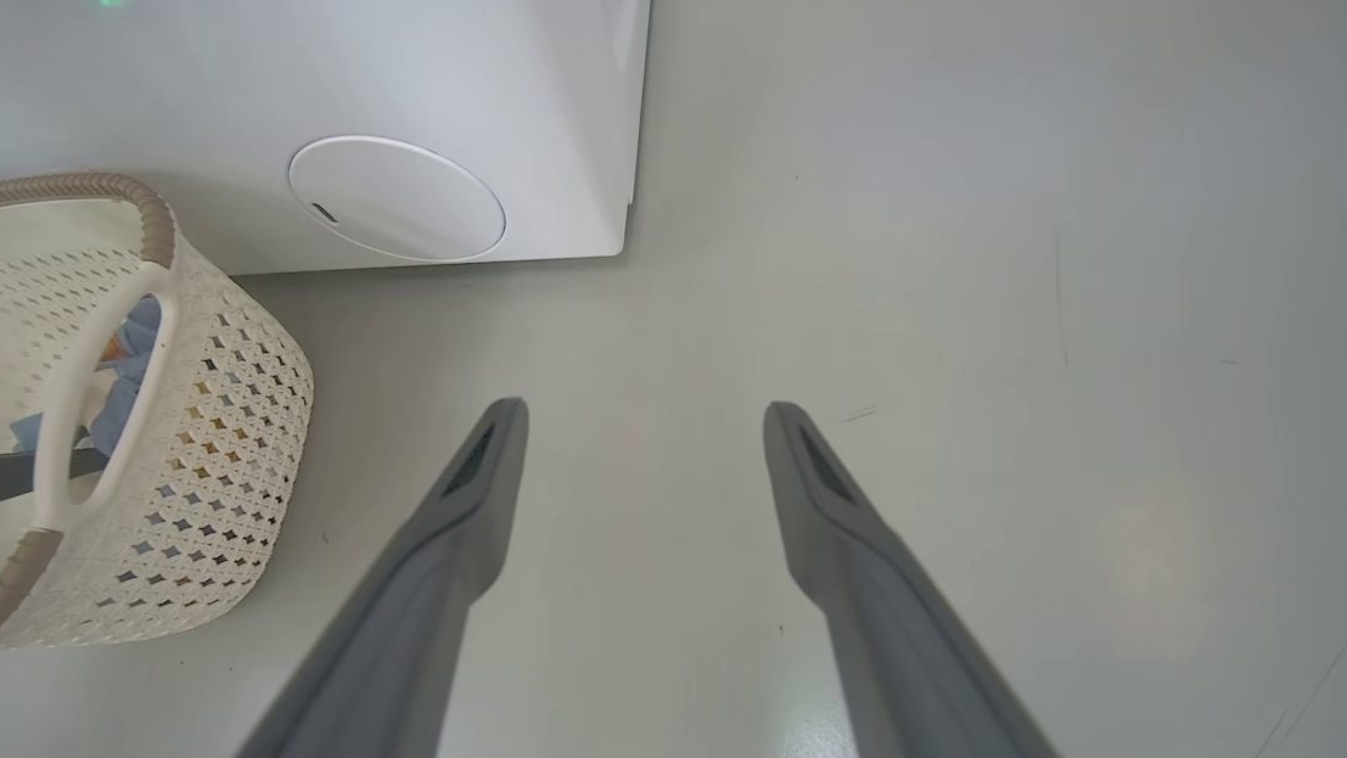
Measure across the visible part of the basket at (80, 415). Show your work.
True size ≈ 21.3 cm
Endpoints: (80, 174), (80, 644)
Size in the image = 644 - 174 = 470 px
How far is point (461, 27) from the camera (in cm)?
20.2
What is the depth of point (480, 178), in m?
0.276
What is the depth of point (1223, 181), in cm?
30.6
